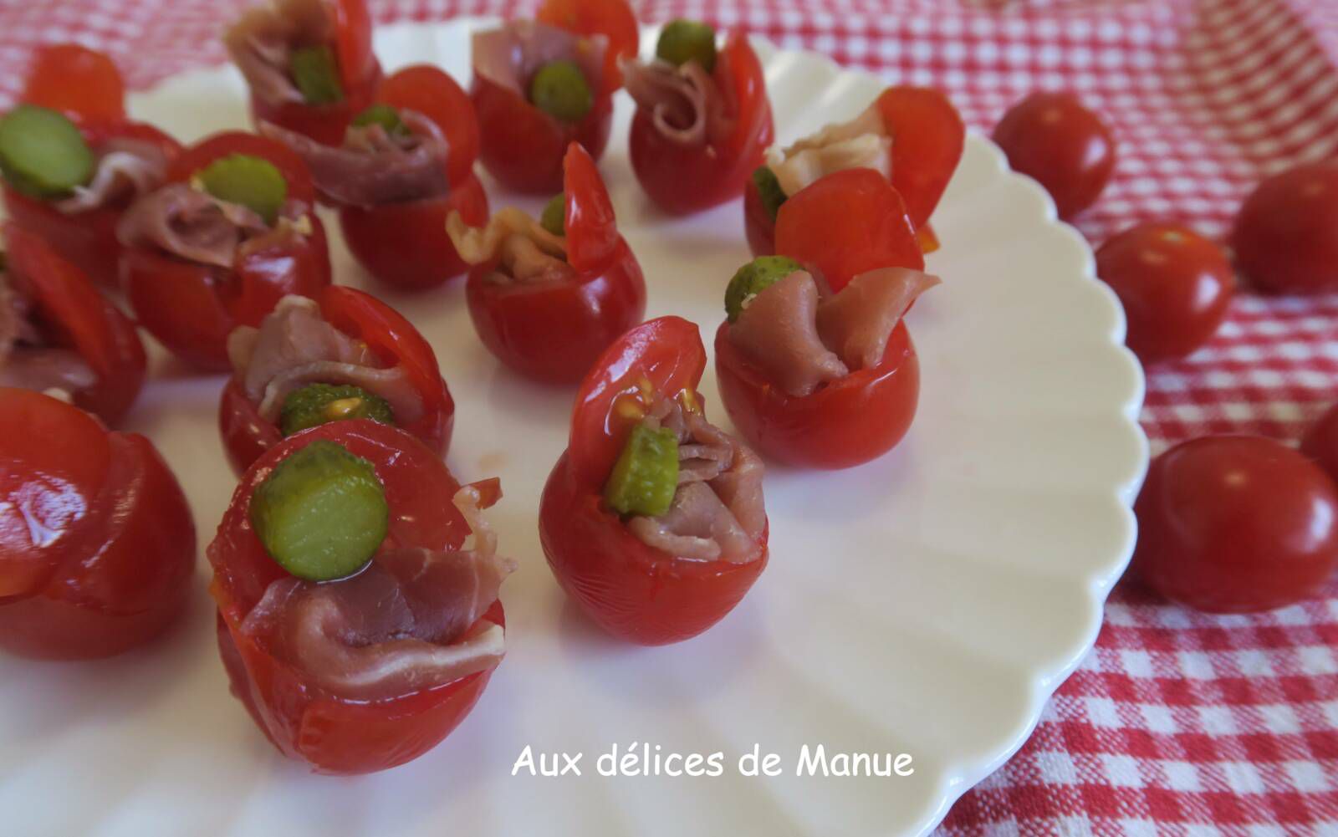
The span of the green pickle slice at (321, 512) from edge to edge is 1.5 centimeters.
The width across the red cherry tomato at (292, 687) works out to 3.4 centimeters.
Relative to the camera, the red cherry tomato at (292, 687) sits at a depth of 13.6 centimeters.
